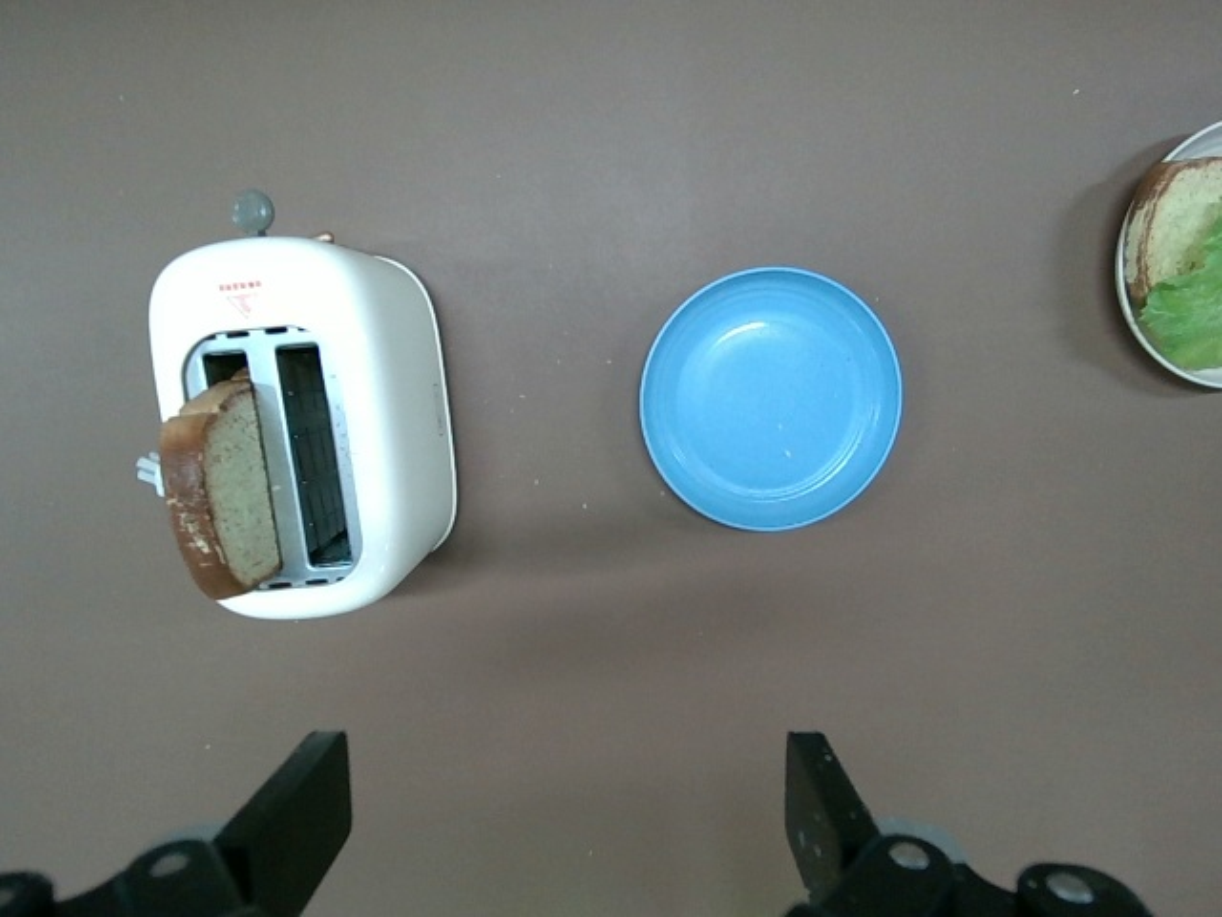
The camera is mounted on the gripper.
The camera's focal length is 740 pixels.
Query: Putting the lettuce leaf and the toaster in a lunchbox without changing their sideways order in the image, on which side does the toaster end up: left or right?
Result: left
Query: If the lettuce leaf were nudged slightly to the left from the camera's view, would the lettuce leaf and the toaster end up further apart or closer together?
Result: closer together
